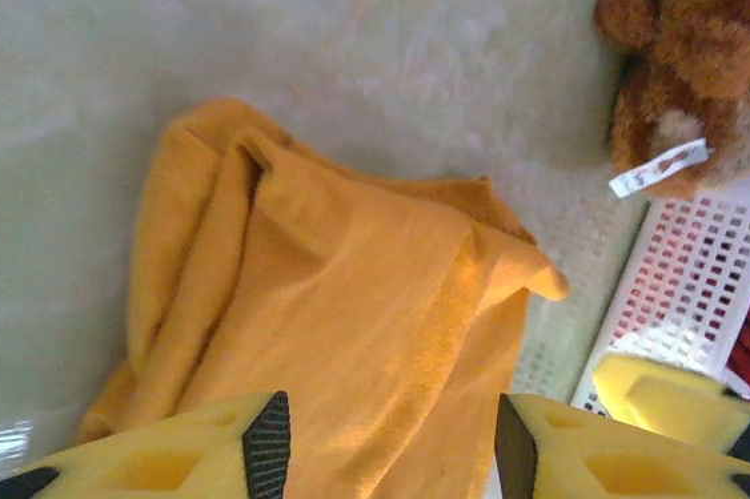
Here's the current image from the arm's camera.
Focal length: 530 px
**Question:** Would an arrow drawn from the gripper pointing away from the toy aim to the right or left?
**Answer:** left

**Question:** If the robot was trying to centre the basket at (705, 277), did its aim overshoot to the right?
**Answer:** no

